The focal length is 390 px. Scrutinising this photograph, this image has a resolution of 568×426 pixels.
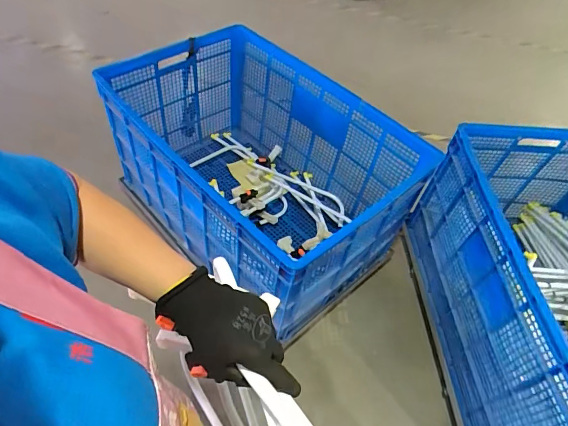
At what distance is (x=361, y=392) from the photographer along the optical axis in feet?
4.853

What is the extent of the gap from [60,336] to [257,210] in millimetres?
1455

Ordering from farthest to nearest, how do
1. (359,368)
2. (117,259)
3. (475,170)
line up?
1. (359,368)
2. (475,170)
3. (117,259)

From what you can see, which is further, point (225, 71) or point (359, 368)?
point (225, 71)

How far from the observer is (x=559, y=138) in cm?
143.2

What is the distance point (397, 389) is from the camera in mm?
1484

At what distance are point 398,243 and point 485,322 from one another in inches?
22.91

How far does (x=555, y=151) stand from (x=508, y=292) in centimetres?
71.1

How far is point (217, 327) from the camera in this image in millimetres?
372

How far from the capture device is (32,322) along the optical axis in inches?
7.83

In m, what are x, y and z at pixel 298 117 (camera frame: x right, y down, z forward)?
(0.060, -0.412, 1.686)

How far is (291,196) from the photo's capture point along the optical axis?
177.6 cm

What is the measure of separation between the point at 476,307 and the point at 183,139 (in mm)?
1443

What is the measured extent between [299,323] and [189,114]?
107.6cm

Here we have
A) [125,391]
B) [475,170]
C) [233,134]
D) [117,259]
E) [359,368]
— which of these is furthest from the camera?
[233,134]

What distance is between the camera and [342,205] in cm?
168.0

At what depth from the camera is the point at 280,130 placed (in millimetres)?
1835

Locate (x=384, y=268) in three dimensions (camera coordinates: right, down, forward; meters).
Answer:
(0.436, 0.242, 1.713)

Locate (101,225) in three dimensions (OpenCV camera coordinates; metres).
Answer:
(-0.190, 0.012, 0.397)

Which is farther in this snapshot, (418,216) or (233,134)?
(233,134)

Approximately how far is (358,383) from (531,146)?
42.89 inches

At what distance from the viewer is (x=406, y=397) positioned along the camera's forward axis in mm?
1463

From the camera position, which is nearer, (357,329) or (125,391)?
(125,391)
